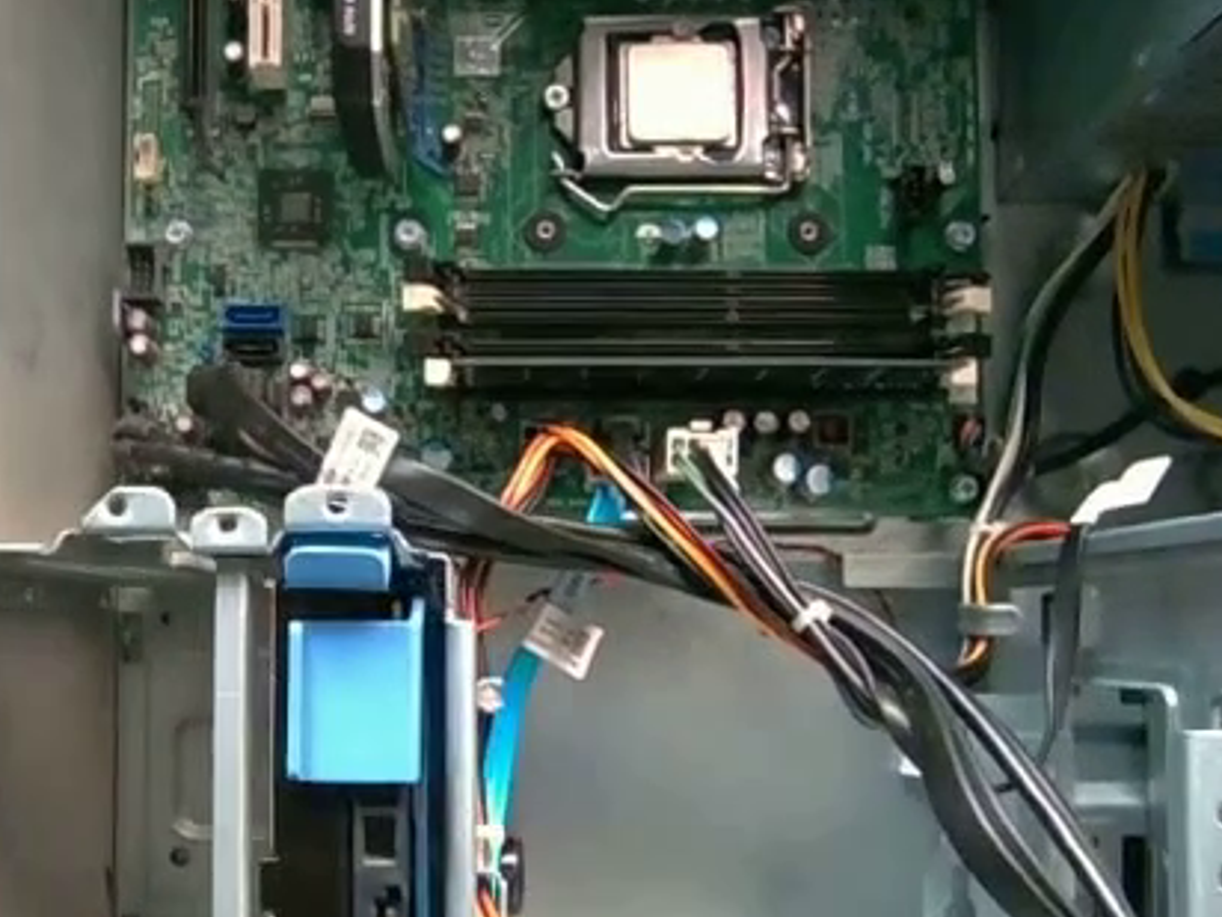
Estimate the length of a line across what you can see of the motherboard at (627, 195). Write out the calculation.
Physical size ≈ 24.4 cm
Edges: (129, 195), (983, 195)
Apparent size = 983 - 129 = 854 px
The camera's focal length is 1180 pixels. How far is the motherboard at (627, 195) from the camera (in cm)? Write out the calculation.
Distance from the camera = focal length · physical size / apparent size = 1180 · 24.4 / 854 = 33.7 cm
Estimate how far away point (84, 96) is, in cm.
30.5
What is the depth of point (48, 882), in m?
0.280
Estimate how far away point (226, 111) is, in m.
0.335
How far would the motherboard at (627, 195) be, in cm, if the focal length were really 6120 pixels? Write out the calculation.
Distance from the camera = focal length · physical size / apparent size = 6120 · 24.4 / 854 = 174.9 cm
